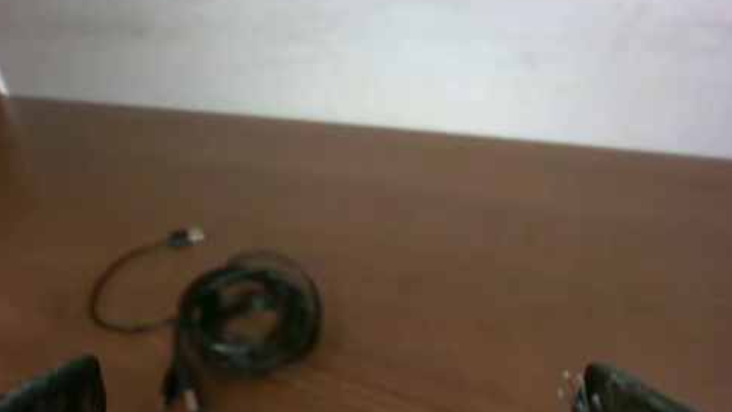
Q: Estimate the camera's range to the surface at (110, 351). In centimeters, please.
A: 34.2 cm.
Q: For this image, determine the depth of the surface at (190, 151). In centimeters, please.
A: 63.6 cm.
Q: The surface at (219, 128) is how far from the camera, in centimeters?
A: 70.1 cm.
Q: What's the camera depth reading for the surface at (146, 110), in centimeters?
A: 79.5 cm.
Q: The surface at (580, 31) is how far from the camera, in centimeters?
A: 53.6 cm.
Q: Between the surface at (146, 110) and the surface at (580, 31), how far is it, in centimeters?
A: 64.8 cm.
